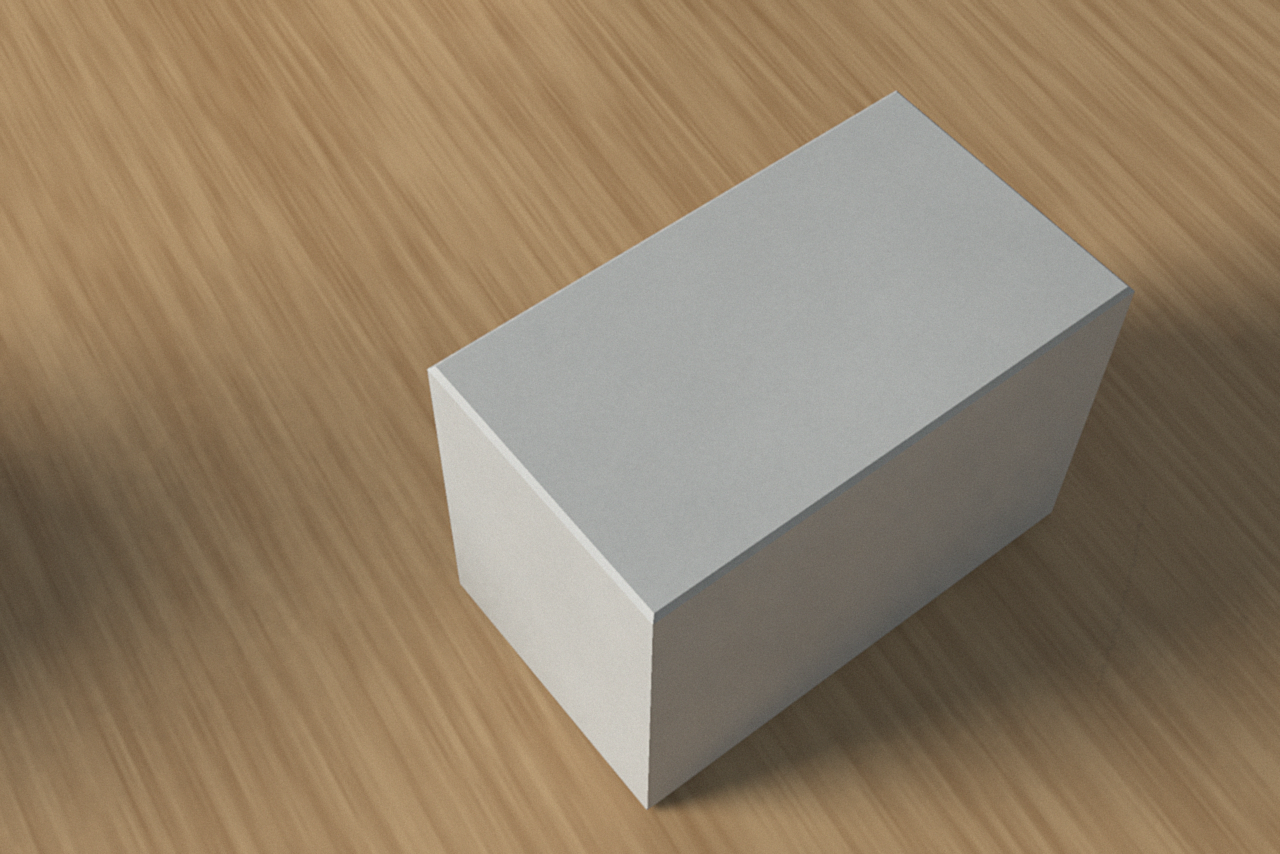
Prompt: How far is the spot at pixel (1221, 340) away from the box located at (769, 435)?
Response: 4.6 in.

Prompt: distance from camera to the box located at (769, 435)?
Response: 8.8 in.

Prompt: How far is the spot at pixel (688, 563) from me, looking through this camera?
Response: 8.4 in.

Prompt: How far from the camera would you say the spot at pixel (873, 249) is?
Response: 9.5 in.

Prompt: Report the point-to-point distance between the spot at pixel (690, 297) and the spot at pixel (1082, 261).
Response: 2.1 in.

